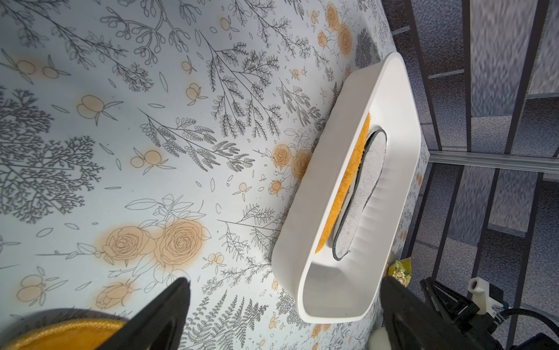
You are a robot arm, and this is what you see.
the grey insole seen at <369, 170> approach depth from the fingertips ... 27.6cm
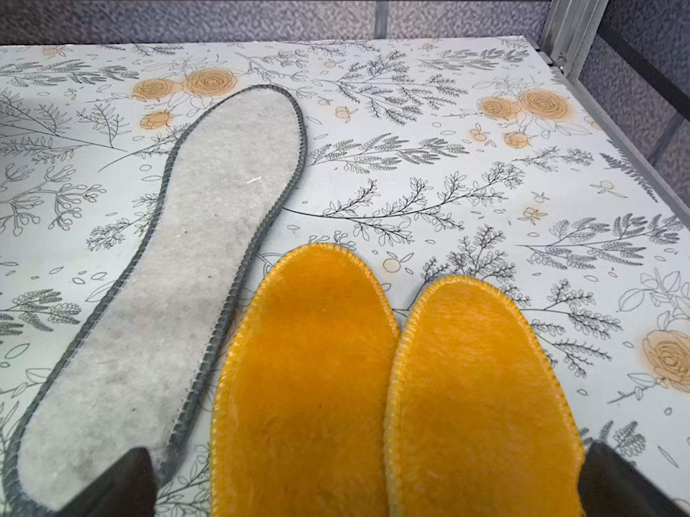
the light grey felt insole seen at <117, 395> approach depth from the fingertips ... 5.8cm
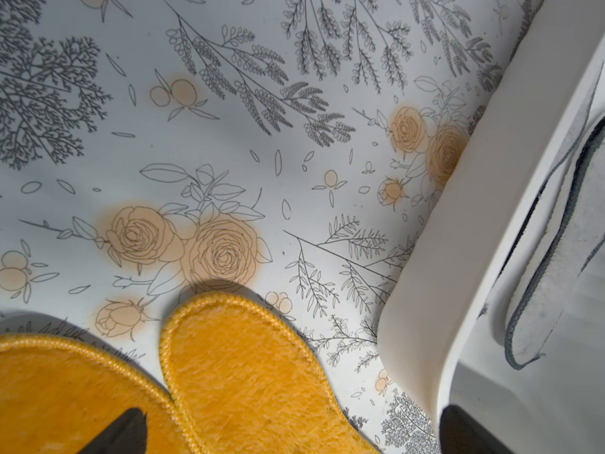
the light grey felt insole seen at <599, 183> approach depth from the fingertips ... 19.7cm
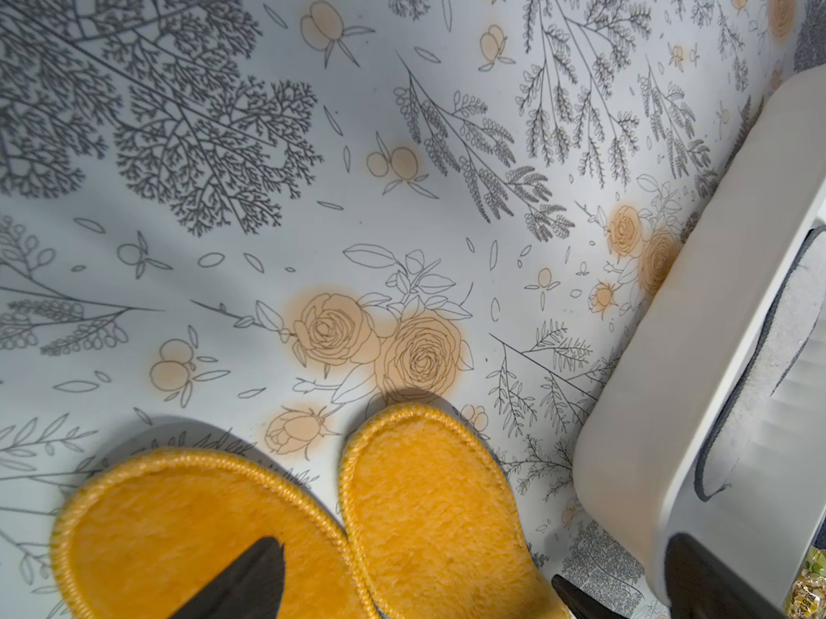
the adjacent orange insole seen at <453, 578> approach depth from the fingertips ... 6.6cm
